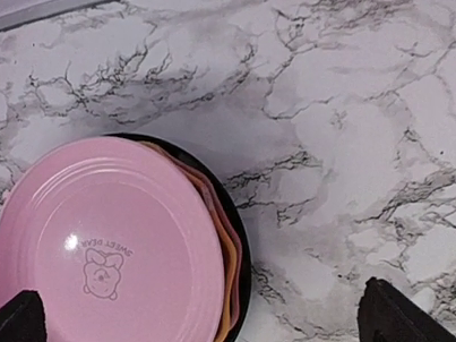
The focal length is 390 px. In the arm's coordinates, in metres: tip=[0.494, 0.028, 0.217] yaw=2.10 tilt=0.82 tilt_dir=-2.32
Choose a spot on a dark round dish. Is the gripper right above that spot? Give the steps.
Dark round dish: pixel (246, 267)
Going straight down, the gripper lands at: (278, 262)
Error right in the picture: about -0.019 m
Error up in the picture: about -0.001 m
Picture right, in the arm's axes = (cos(yaw), sin(yaw)) = (cos(2.10), sin(2.10)) = (-0.505, 0.863)
Picture up, in the arm's axes = (-sin(yaw), cos(yaw)) = (-0.863, -0.505)
Move = error right * picture right + error up * picture up = -0.019 * (-0.505, 0.863) + (-0.001) * (-0.863, -0.505) = (0.010, -0.016) m
Target = tip + move = (0.494, 0.028) + (0.010, -0.016) = (0.504, 0.012) m
Length of the move = sqrt(0.010^2 + (-0.016)^2) = 0.019 m
Lined up (within 0.02 m)? 0.019 < 0.02, so yes
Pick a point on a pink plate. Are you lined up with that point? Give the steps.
Pink plate: pixel (108, 232)
Going straight down, the gripper lands at: (278, 262)
Error right in the picture: about -0.118 m
Error up in the picture: about 0.024 m
Picture right, in the arm's axes = (cos(yaw), sin(yaw)) = (cos(2.10), sin(2.10)) = (-0.505, 0.863)
Picture up, in the arm's axes = (-sin(yaw), cos(yaw)) = (-0.863, -0.505)
Move = error right * picture right + error up * picture up = -0.118 * (-0.505, 0.863) + 0.024 * (-0.863, -0.505) = (0.039, -0.114) m
Target = tip + move = (0.494, 0.028) + (0.039, -0.114) = (0.533, -0.086) m
Length of the move = sqrt(0.039^2 + (-0.114)^2) = 0.120 m
Lined up (within 0.02 m)? 0.120 >= 0.02, so no
